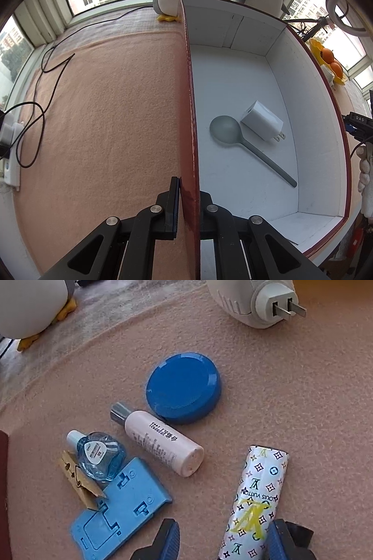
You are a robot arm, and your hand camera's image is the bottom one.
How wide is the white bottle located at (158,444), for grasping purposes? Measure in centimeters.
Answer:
I'd say 1.9 cm.
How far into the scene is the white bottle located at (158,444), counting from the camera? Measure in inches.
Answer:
Depth: 5.8 in.
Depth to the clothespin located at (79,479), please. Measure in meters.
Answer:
I'd say 0.159 m.
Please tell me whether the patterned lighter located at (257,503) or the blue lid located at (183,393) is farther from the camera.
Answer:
the blue lid
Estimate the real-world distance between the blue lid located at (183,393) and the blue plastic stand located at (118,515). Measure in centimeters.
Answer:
I'd say 8.7 cm.
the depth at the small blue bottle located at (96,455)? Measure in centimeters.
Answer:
15.9 cm.
